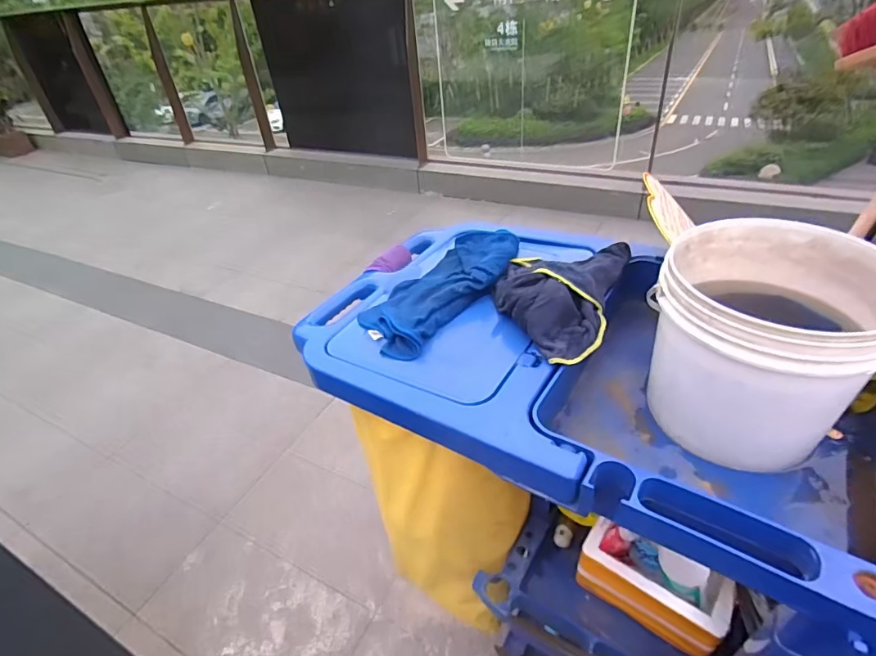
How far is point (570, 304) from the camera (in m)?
0.61
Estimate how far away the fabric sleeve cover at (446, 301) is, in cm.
69.8
